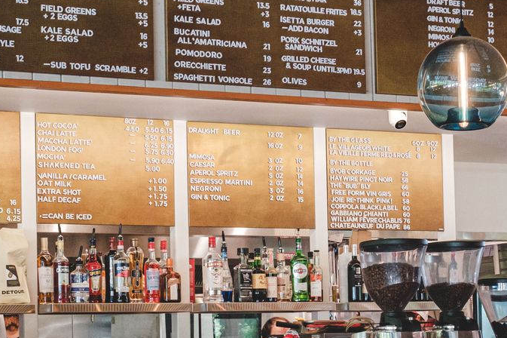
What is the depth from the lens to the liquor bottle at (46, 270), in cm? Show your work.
Opposite edges: (46, 238), (46, 302)
Real size across the line of sight ≈ 29.1 cm
Apparent size = 302 - 238 = 64 px
Focal length ≈ 1300 px
Depth = focal length * real size / apparent size = 1300 * 29.1 / 64 = 591.1 cm
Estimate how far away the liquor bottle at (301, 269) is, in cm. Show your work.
Opposite edges: (299, 238), (302, 302)
Real size across the line of sight ≈ 31.5 cm
Apparent size = sqrt((302 - 299)^2 + (302 - 238)^2) = 64 px
Depth = focal length * real size / apparent size = 1300 * 31.5 / 64 = 639.8 cm
